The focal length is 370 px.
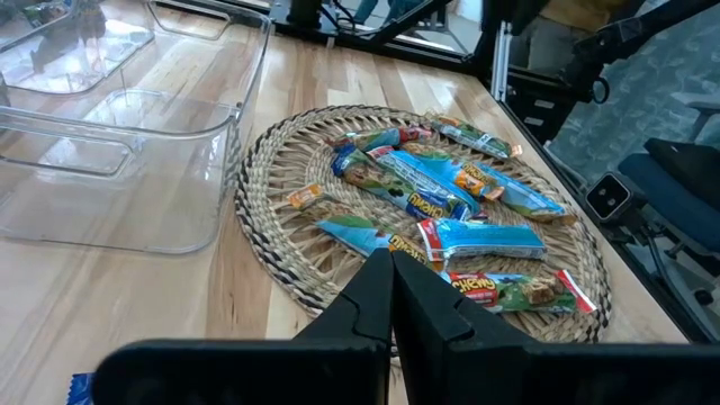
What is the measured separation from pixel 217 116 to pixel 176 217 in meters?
0.18

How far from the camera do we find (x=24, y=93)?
1.200 feet

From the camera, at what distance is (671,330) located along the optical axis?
12.23 inches

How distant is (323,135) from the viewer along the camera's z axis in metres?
0.38

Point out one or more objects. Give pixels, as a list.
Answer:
- clear bin (125, 147)

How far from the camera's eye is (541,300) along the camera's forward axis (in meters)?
0.25

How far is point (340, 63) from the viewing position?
2.041ft

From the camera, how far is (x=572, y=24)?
2.829ft

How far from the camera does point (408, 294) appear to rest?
79mm

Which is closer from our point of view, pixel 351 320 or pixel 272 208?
pixel 351 320

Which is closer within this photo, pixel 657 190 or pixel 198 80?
pixel 198 80

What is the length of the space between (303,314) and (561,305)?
182 millimetres

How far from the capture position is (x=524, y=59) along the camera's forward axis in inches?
35.49

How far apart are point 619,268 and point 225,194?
38.3 cm

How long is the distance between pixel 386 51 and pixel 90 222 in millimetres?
632

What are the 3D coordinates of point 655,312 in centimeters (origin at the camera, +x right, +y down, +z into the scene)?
(26.3, 9.5, 32.4)

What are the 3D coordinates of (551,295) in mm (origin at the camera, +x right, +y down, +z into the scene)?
(131, 62, 253)

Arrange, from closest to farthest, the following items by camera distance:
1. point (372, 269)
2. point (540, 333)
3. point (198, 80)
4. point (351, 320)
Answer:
point (351, 320), point (372, 269), point (540, 333), point (198, 80)
